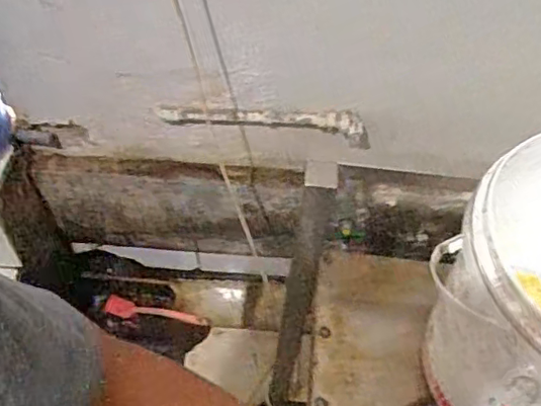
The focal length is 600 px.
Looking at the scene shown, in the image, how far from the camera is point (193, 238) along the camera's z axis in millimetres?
1522

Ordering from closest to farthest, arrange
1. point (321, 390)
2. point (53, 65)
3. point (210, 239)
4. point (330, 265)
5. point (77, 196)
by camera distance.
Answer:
1. point (321, 390)
2. point (330, 265)
3. point (53, 65)
4. point (77, 196)
5. point (210, 239)

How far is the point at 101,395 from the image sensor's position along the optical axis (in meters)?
0.409

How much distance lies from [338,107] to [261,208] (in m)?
0.316

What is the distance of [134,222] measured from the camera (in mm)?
1469

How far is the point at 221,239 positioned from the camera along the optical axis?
152.0 cm

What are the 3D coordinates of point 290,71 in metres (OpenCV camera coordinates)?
(0.040, -0.254, 1.149)

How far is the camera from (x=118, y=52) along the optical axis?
113.7 centimetres

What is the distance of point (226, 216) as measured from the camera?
1432mm

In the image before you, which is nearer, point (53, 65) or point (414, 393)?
point (414, 393)

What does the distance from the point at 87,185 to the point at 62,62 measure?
301 millimetres

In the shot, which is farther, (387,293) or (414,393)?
(387,293)

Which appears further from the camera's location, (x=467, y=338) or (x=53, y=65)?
(x=53, y=65)

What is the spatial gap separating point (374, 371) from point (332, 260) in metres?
0.180

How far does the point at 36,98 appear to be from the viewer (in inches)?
48.26

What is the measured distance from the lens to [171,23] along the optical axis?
3.524ft

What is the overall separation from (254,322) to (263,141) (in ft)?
1.966

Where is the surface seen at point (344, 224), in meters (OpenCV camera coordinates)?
(0.174, 0.049, 1.404)

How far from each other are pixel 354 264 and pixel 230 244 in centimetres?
66.5

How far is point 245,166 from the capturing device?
1337 millimetres

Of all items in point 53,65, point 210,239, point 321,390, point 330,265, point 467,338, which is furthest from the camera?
point 210,239

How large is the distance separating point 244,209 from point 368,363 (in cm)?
65.7

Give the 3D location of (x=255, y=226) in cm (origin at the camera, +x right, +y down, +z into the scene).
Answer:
(-3.6, 5.5, 144.2)
